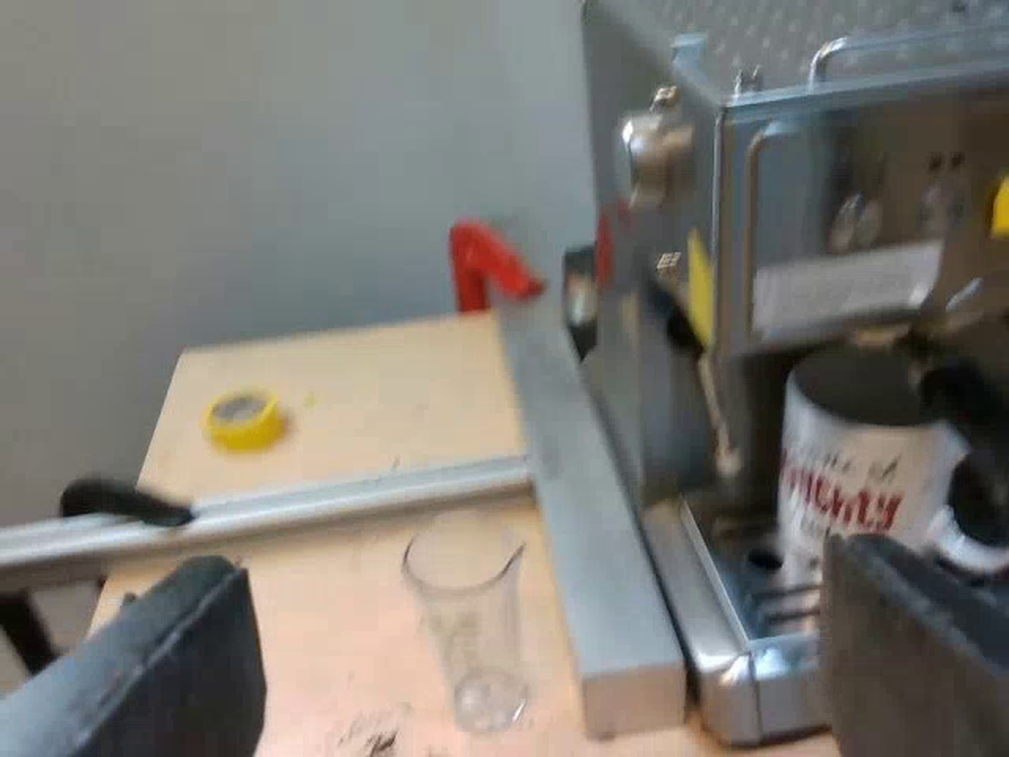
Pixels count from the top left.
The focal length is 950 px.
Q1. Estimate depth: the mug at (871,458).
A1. Roughly 44.1 cm from the viewpoint.

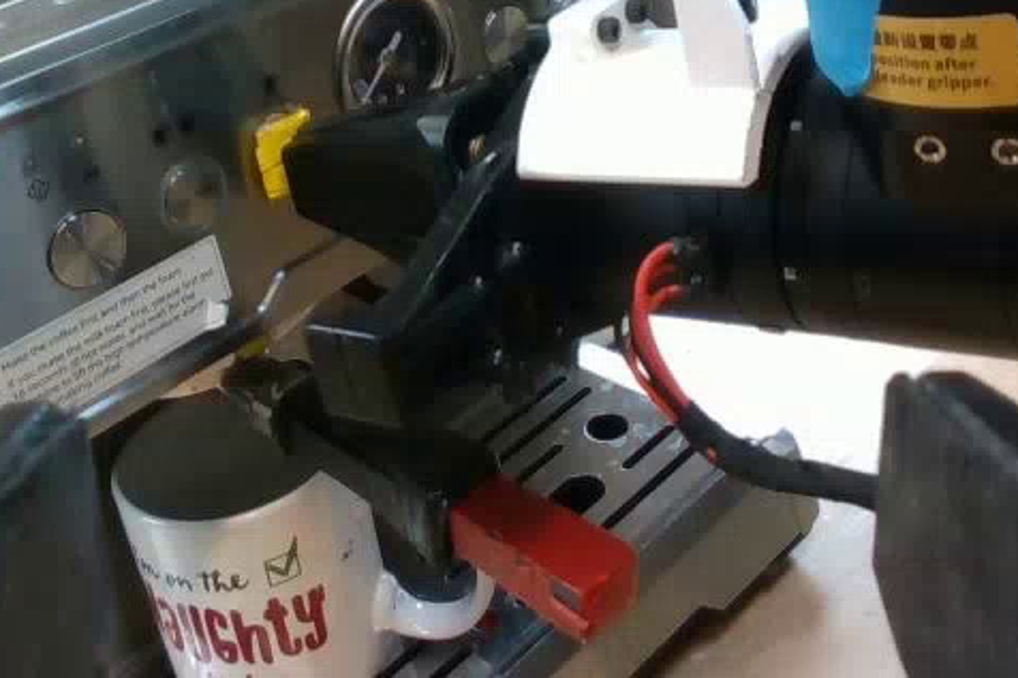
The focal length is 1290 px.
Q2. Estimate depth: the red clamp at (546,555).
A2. Roughly 30.7 cm from the viewpoint.

